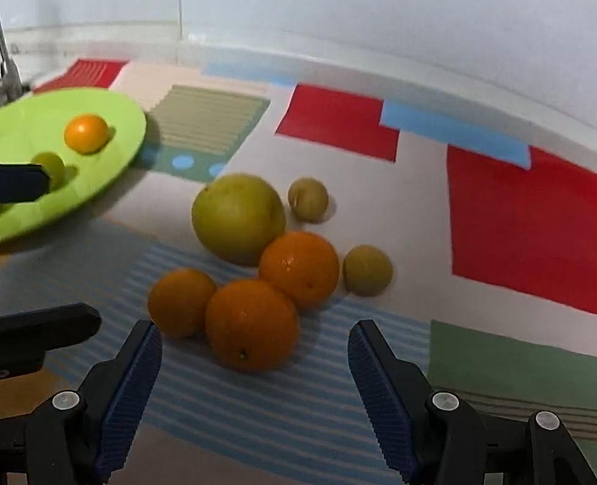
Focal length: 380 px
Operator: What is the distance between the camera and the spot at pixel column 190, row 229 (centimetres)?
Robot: about 22.7 cm
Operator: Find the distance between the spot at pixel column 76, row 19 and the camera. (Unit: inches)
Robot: about 14.6 in
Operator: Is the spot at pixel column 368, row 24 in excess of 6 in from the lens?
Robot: yes
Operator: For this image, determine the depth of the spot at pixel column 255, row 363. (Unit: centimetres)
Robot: about 15.5 cm
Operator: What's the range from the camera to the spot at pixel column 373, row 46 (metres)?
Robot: about 0.336 m
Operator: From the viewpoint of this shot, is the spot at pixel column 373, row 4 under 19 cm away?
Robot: no
